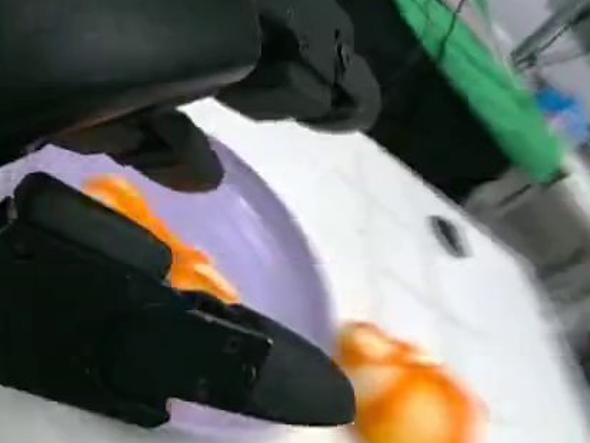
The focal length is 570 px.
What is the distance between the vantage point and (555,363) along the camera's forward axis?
2.103 ft

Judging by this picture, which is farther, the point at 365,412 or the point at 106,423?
the point at 365,412

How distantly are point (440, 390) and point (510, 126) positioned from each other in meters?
0.682

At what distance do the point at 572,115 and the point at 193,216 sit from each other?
47.13 inches

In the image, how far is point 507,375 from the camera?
1.770 ft

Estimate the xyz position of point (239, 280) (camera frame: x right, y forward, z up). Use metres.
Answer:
(-0.034, 0.343, -0.036)

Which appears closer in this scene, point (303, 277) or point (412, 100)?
point (303, 277)

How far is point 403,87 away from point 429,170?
16.0cm

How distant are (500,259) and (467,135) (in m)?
0.274

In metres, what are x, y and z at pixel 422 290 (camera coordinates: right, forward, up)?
(0.116, 0.523, -0.064)

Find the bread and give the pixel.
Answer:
(132, 207)

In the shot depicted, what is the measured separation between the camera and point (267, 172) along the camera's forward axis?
456 mm

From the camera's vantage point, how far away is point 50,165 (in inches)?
11.44

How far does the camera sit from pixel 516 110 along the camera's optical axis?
3.051ft

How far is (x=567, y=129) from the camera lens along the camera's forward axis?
130.9cm

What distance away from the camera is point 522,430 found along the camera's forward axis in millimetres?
492

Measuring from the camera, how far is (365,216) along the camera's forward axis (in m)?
0.533
